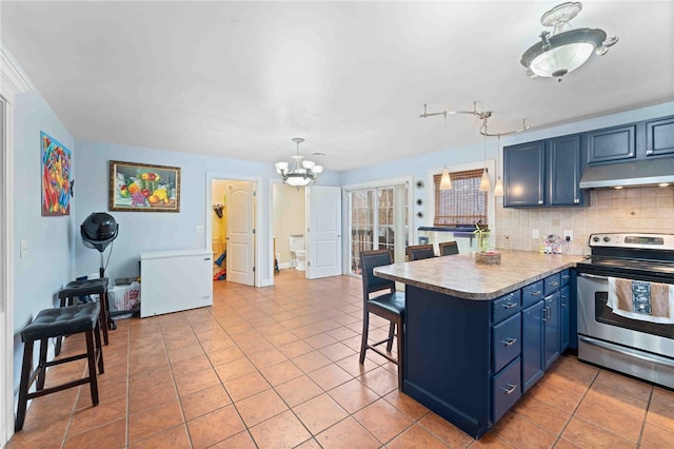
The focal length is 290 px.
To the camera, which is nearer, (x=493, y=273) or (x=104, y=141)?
(x=493, y=273)

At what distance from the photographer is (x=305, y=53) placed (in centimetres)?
183

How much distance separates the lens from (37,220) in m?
2.37

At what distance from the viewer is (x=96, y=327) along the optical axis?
231 centimetres

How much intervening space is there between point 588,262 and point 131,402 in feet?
12.7

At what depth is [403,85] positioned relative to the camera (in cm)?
227

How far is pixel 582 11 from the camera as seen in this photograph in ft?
4.83

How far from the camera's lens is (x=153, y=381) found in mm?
2328

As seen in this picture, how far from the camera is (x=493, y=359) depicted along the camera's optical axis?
5.47 ft

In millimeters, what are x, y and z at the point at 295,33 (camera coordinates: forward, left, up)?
(1632, 234, 1074)

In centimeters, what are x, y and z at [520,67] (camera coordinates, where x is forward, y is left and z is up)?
(200, -127, 108)

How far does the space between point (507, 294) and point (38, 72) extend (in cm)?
350

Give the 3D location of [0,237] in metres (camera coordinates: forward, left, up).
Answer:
(1.73, 2.01, -0.08)

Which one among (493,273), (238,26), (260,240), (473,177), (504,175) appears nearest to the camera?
(238,26)

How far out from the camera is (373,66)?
6.53 feet

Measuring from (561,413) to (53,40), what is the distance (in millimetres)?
3929

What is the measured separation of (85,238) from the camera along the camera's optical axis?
3.43 metres

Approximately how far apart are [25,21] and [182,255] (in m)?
2.95

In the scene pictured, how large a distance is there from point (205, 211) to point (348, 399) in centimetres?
382

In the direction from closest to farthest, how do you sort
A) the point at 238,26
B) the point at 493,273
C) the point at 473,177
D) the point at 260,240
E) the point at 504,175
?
1. the point at 238,26
2. the point at 493,273
3. the point at 504,175
4. the point at 473,177
5. the point at 260,240

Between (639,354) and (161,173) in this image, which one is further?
(161,173)

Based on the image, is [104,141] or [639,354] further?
[104,141]

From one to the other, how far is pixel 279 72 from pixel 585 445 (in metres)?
2.99
